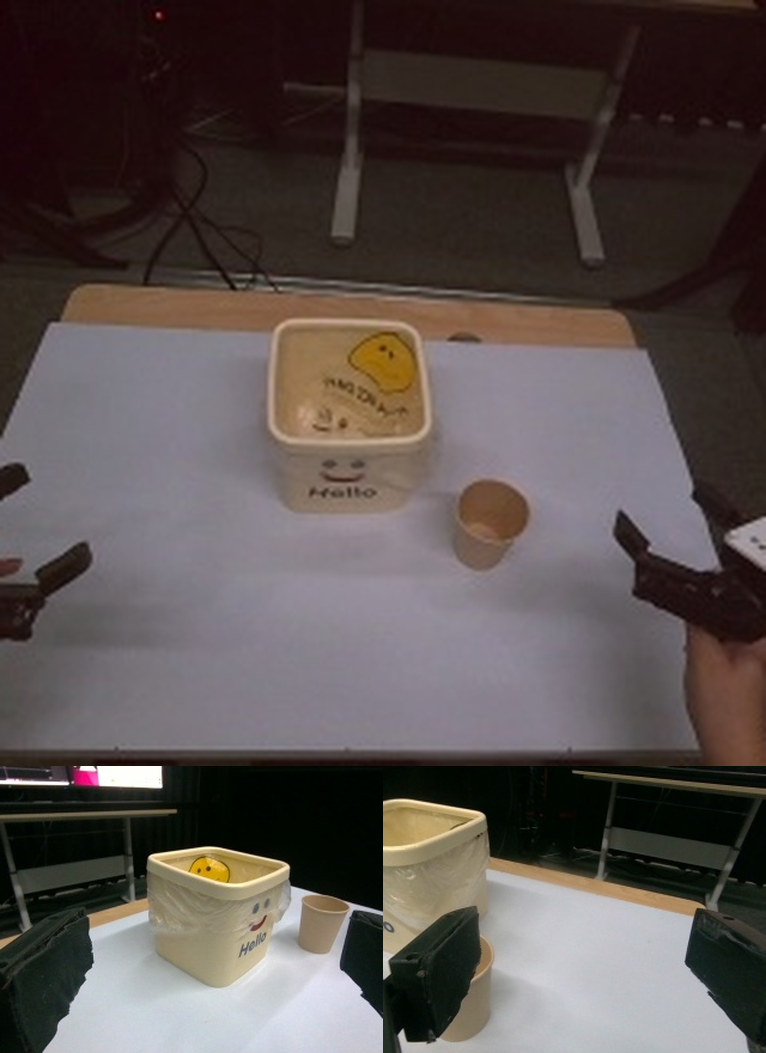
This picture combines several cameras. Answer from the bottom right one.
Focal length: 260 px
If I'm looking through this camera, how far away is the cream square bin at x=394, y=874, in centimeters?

23.0 cm.

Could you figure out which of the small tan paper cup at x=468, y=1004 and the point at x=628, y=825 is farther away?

The point at x=628, y=825.

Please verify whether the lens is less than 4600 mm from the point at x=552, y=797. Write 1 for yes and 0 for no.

1

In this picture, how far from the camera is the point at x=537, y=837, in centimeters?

211.5 cm.

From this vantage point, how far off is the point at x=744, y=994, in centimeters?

7.3 cm.

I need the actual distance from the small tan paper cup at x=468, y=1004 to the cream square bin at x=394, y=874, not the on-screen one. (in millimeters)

139 mm.

